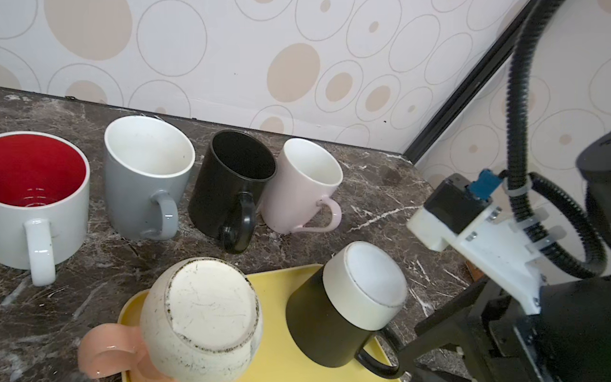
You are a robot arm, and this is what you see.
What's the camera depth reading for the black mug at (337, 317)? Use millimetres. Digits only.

297

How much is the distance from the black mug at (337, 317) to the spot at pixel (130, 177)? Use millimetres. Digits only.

218

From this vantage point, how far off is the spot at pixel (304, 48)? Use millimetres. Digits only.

585

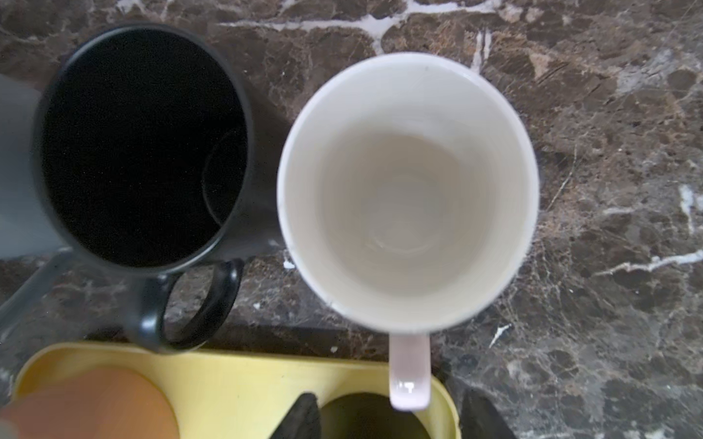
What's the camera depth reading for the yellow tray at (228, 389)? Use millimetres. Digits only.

214

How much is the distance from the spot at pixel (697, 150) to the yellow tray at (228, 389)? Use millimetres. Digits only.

318

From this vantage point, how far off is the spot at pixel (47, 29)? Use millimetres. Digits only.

243

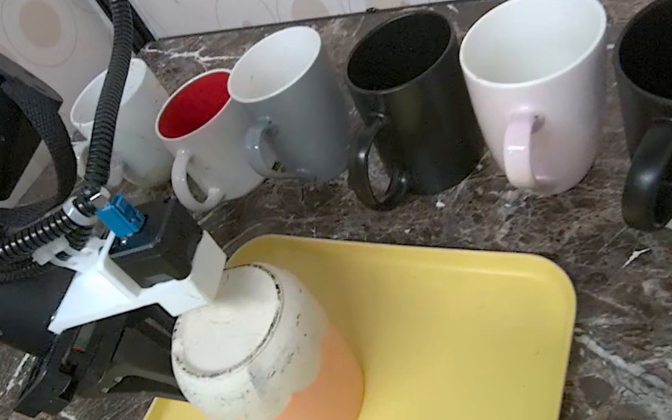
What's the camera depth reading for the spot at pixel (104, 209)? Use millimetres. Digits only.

251

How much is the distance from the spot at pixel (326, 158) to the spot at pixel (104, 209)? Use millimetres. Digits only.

237

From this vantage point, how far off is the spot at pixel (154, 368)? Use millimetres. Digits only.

315

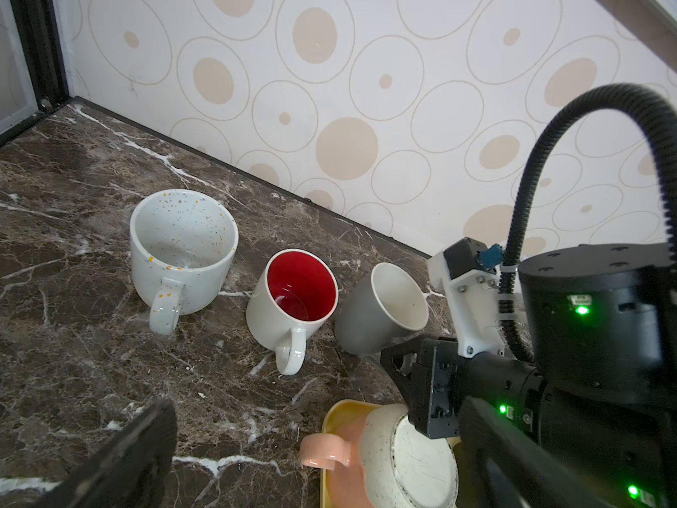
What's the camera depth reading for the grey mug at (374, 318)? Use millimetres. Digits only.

315

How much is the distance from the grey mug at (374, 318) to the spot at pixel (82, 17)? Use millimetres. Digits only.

518

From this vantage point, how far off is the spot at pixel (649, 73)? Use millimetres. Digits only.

408

